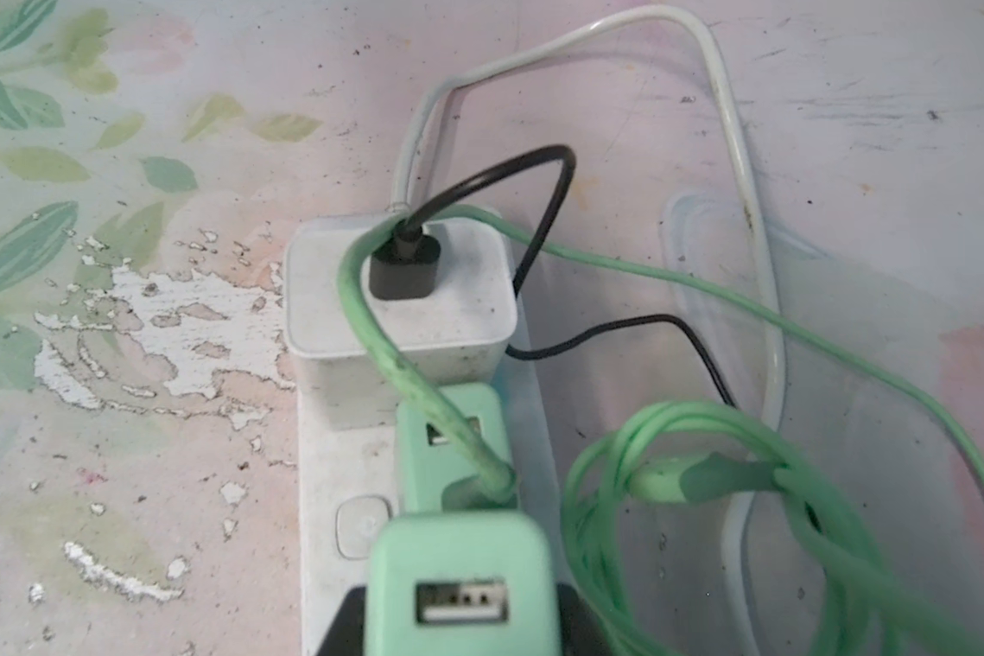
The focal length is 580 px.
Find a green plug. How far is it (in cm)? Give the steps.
Location: (458, 603)
Edge pixels: (365, 643), (560, 643)
Size in the image = 560 - 365 = 195 px
True size ≈ 2.5 cm
Distance = focal length × true size / size in the image = 580 × 2.5 / 195 = 7.4 cm
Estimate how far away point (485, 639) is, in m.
0.075
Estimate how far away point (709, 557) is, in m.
0.201
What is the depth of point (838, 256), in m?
0.264
